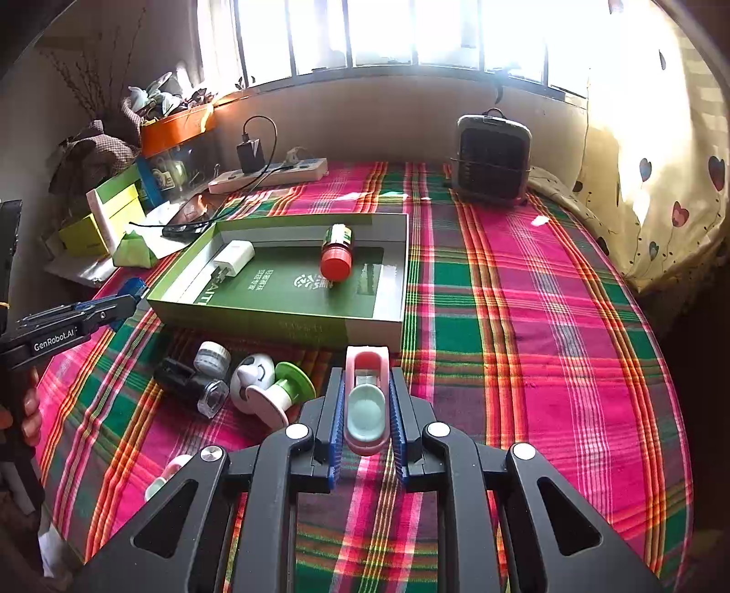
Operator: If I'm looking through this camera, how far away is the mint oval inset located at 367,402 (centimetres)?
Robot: 10.8
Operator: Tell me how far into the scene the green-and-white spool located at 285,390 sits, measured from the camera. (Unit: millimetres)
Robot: 158
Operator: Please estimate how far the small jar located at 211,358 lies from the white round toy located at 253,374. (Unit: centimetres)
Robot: 4.1
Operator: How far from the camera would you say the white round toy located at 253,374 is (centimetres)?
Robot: 17.0
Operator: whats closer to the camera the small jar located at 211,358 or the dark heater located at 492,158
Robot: small jar
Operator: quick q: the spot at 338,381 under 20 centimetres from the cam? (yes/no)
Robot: Yes.
